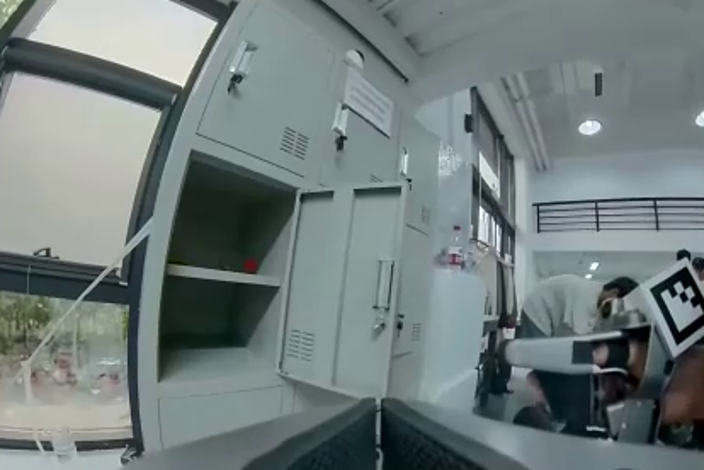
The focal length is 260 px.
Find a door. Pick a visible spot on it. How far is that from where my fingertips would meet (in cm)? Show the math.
Where the fingertips would meet: at (391, 390), depth ≈ 11.0 cm
Door: at (354, 285), depth ≈ 49.5 cm
Forward = object depth - fingertip depth = 49.5 - 11.0 = 38.5 cm
Right of the fingertips ≈ -4.6 cm
Down from the fingertips ≈ -2.8 cm
Straight-line distance = √(forward² + right² + down²) = √(38.5² + (-4.6)² + (-2.8)²) = 38.9 cm
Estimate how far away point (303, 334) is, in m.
0.524
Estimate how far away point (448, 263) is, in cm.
116.6
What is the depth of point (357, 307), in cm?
48.7
